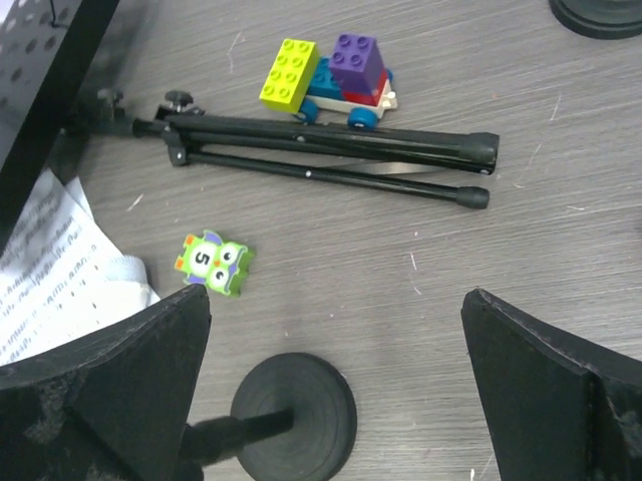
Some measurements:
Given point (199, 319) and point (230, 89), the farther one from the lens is point (230, 89).
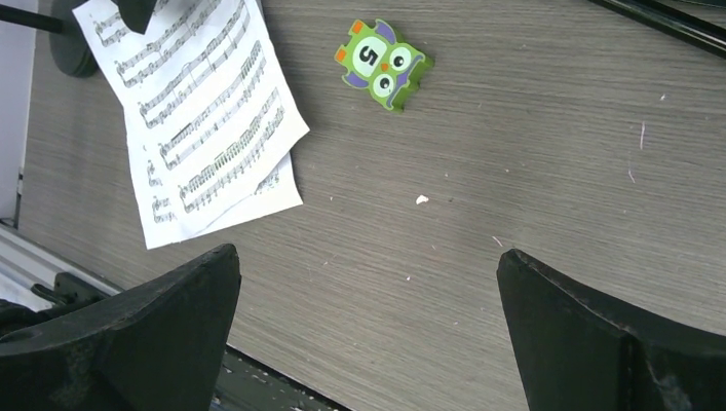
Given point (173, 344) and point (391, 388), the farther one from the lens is point (391, 388).
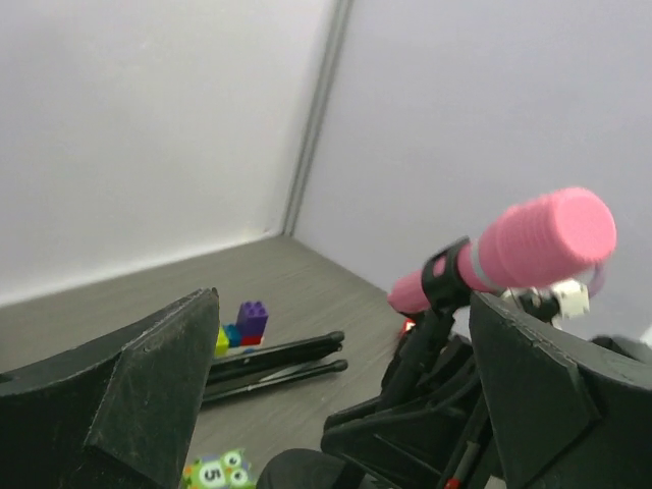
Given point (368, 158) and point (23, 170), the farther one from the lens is point (368, 158).
